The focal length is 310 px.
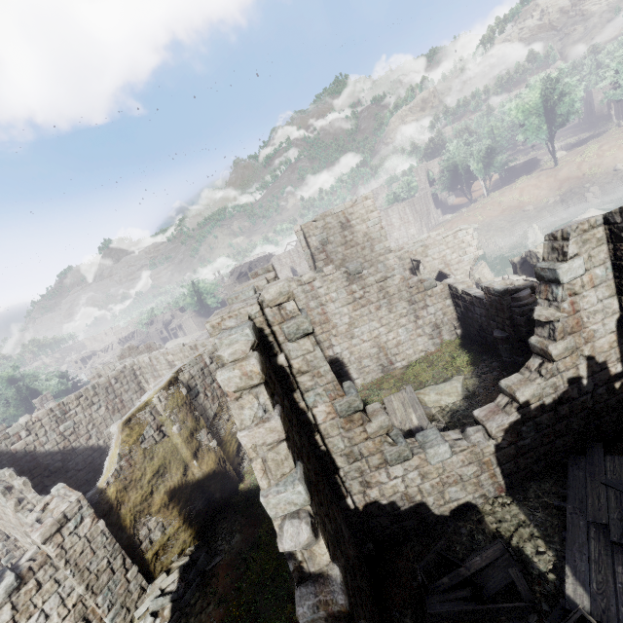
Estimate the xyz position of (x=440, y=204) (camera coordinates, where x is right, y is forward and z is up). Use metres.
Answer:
(27.33, 66.00, 22.58)

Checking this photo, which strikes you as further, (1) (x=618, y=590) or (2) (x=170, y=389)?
(2) (x=170, y=389)

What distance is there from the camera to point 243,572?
10453mm

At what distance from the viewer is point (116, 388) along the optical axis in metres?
20.6

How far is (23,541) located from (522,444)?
18.9m

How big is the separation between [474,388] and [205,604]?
12.6m

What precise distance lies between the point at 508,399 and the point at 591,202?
142 feet

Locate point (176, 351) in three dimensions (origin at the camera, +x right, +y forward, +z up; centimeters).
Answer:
(-839, 1938, -251)

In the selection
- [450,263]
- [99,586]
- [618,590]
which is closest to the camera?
[618,590]

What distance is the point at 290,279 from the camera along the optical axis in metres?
16.5

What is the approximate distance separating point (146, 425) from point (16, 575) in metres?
4.86

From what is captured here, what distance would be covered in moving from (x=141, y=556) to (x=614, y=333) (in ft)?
54.2

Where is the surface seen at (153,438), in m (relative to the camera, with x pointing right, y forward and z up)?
(-6.22, 12.26, -5.00)

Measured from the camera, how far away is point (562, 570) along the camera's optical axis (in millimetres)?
6875

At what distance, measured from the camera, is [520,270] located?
22219 millimetres

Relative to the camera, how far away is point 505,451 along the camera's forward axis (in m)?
8.65

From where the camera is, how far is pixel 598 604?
237 inches

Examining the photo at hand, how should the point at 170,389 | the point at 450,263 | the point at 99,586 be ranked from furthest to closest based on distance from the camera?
the point at 450,263 > the point at 170,389 > the point at 99,586

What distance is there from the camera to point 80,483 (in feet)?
58.9

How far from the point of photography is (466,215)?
48312mm

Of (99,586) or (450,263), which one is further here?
(450,263)

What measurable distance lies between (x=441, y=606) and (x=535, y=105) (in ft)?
189

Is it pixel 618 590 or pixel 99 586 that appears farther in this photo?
pixel 99 586
